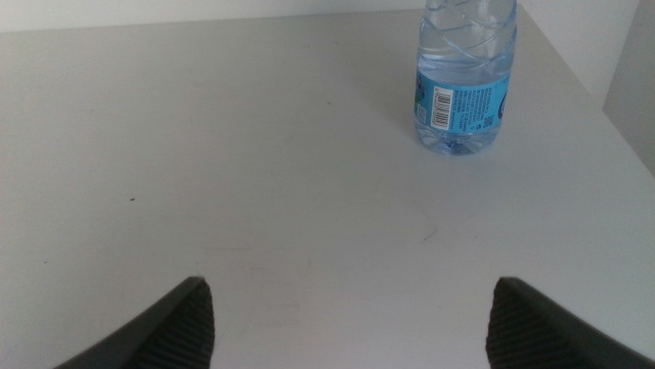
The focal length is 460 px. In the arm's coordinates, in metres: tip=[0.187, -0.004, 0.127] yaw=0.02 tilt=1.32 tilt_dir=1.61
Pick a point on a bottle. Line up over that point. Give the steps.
Bottle: at (467, 41)
Where the gripper would land: below the image
Error right in the image ~ 0.084 m
Error up in the image ~ 0.219 m
Image right, in the arm's axes = (cos(yaw), sin(yaw)) = (cos(0.02), sin(0.02)) = (1.000, 0.020)
Image up, in the arm's axes = (-sin(yaw), cos(yaw)) = (-0.020, 1.000)
Move = error right * image right + error up * image up = 0.084 * (1.000, 0.020) + 0.219 * (-0.020, 1.000) = (0.080, 0.221) m
Target = tip + move = (0.187, -0.004) + (0.080, 0.221) = (0.267, 0.217) m
Length of the move = sqrt(0.080**2 + 0.221**2) = 0.235 m
Lined up already (within 0.02 m)? 0.235 >= 0.02, so no
